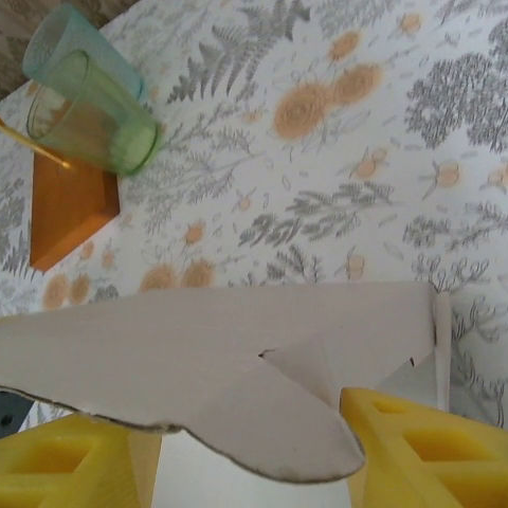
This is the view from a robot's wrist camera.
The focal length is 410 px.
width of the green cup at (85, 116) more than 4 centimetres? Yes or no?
Yes
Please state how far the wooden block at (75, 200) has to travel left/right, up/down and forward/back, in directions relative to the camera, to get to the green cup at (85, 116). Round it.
4 centimetres right, 5 centimetres up, 9 centimetres back
